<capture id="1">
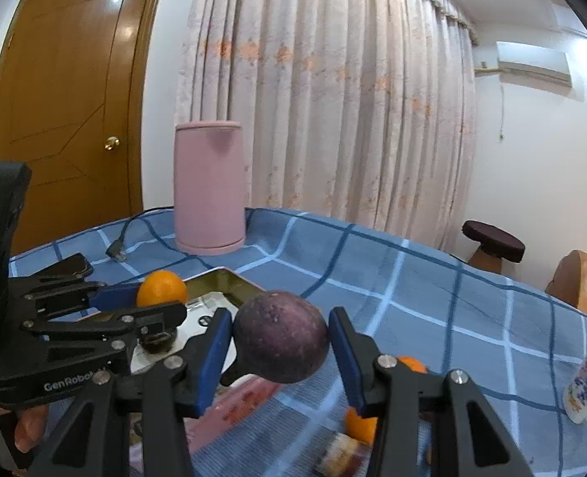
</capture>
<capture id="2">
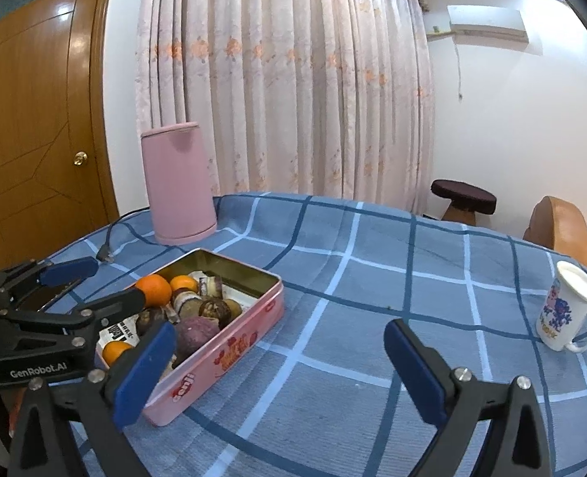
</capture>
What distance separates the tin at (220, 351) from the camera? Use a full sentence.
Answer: The tin at (220, 351) appears at a camera distance of 0.199 m.
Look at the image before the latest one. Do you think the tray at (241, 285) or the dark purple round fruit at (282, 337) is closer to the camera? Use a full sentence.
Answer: Depth-wise, of the tray at (241, 285) and the dark purple round fruit at (282, 337), the nearer is the dark purple round fruit.
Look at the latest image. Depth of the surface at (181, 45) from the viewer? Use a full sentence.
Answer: Measured from the camera, the surface at (181, 45) is 0.788 m away.
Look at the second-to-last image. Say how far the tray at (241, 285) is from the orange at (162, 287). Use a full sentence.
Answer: The Euclidean distance from the tray at (241, 285) to the orange at (162, 287) measures 0.138 m.
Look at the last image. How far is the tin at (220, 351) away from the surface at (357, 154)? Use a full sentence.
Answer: The tin at (220, 351) and the surface at (357, 154) sit about 1.647 m from each other.
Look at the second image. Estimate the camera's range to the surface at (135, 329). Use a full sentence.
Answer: The surface at (135, 329) appears at a camera distance of 0.246 m.
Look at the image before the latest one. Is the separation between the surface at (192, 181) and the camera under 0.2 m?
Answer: No
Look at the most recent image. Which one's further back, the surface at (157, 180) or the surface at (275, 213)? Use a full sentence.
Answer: Measured from the camera, the farther of the surface at (157, 180) and the surface at (275, 213) is the surface at (275, 213).
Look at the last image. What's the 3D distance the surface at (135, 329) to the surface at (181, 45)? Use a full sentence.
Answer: The distance of the surface at (135, 329) from the surface at (181, 45) is about 1.146 m.
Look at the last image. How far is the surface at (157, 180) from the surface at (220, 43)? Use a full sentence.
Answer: The Euclidean distance from the surface at (157, 180) to the surface at (220, 43) measures 0.946 m.
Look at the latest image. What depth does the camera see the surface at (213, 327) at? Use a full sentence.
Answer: The depth of the surface at (213, 327) is 0.215 m.
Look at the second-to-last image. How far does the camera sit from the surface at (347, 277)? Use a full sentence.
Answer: The surface at (347, 277) has a depth from the camera of 0.385 m.
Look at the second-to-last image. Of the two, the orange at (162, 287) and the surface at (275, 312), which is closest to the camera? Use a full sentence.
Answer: Comparing the orange at (162, 287) and the surface at (275, 312), the smaller distance from the camera belongs to the surface at (275, 312).
